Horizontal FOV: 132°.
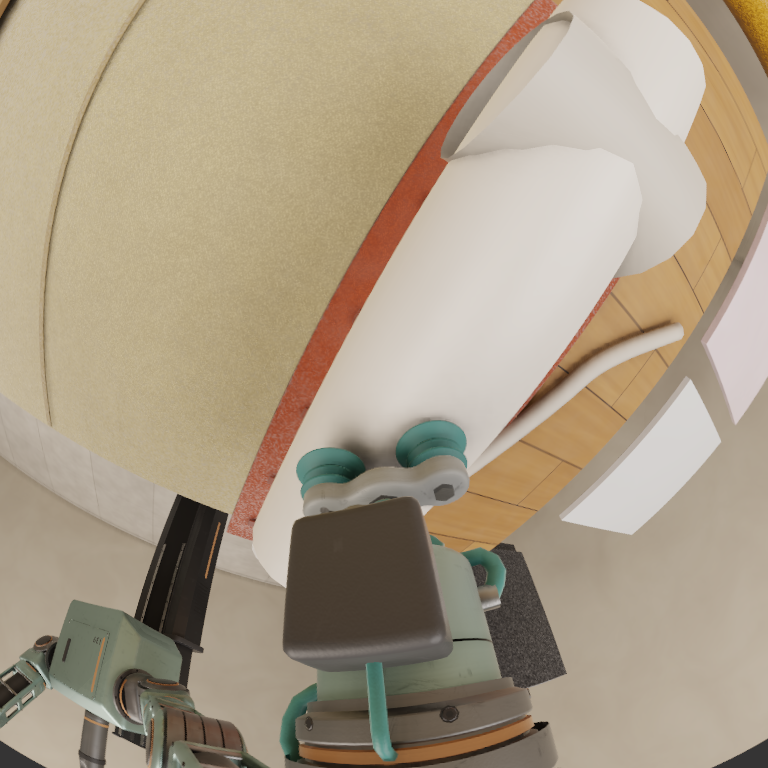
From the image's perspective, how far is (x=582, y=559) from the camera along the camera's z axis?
136.3 centimetres

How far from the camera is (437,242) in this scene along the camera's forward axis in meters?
0.126

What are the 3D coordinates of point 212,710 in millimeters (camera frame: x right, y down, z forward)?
(-1038, 1977, 1110)

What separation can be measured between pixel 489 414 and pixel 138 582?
101.00 inches

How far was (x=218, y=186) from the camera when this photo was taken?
261mm

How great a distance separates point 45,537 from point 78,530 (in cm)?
28.5

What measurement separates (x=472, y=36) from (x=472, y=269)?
32.1 centimetres

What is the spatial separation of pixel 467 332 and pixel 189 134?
0.337 meters

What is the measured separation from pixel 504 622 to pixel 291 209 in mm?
1156

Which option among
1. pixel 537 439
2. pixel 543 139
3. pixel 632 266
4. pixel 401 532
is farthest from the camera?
pixel 537 439

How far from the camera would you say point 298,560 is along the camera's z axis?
0.064 m

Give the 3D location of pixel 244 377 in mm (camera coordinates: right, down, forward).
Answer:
(-168, -8, 376)

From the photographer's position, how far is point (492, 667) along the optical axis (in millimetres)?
59

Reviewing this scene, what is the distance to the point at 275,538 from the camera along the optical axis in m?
0.208

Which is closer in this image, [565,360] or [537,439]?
[565,360]

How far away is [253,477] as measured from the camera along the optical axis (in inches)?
18.23

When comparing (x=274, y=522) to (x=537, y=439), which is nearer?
(x=274, y=522)

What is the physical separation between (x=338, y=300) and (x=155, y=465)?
0.403 metres

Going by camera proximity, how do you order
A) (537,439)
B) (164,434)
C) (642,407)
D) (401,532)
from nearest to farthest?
1. (401,532)
2. (164,434)
3. (537,439)
4. (642,407)

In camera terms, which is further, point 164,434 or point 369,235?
point 164,434

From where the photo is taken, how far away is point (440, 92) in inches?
9.13

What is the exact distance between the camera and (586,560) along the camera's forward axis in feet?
4.391

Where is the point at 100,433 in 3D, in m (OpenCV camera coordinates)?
(-0.461, 0.080, 0.398)
